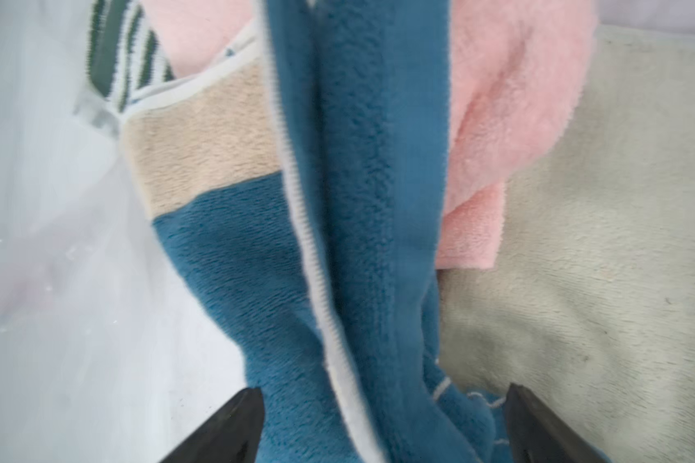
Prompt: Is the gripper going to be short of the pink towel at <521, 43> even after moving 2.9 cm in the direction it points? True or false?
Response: True

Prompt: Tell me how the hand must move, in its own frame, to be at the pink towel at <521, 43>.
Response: It's 43 mm to the right, 103 mm up and 46 mm forward.

